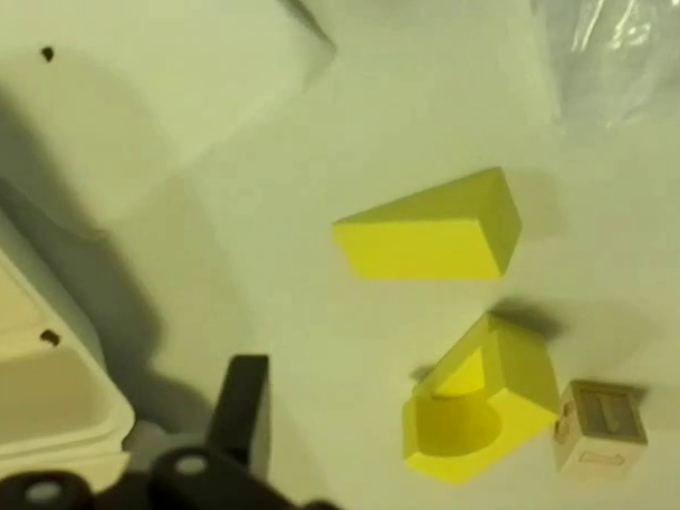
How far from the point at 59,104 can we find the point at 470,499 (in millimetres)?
288

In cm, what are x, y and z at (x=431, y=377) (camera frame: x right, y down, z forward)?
(4.0, 5.4, 35.4)

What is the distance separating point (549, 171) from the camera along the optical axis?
28.5 centimetres

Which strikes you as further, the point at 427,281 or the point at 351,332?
the point at 351,332

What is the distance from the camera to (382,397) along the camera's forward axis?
1.224 feet

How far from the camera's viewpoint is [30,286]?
26.9 cm

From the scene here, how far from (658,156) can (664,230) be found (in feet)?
0.11

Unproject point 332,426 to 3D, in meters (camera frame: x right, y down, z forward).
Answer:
(-0.004, 0.083, 0.389)

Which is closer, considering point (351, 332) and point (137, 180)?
point (137, 180)

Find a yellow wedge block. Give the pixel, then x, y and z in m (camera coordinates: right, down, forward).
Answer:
(427, 249), at (0.031, -0.002, 0.291)

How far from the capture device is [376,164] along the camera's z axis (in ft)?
0.94

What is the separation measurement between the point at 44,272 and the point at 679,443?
0.30 meters

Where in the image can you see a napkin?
[60, 27]

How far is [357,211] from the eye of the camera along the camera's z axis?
30.0 centimetres

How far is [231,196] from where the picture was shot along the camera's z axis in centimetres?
29.7

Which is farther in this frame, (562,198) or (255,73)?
(562,198)

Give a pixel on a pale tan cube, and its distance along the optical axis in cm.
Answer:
[602,430], 34.3 cm

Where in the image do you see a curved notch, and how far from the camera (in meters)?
(523, 378), 0.308 meters

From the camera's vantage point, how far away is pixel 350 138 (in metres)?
0.28

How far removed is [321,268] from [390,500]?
6.80 inches

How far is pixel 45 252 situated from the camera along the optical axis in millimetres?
318
